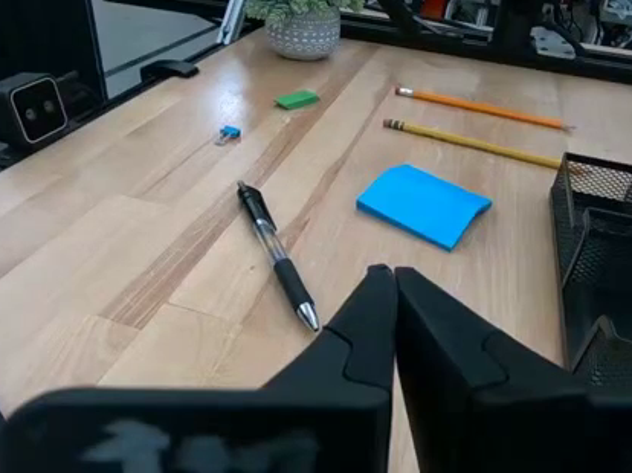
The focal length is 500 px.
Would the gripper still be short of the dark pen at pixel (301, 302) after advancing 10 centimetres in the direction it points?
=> Yes.
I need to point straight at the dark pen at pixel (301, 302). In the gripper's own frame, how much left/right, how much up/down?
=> Left 3.3 centimetres; down 8.8 centimetres.
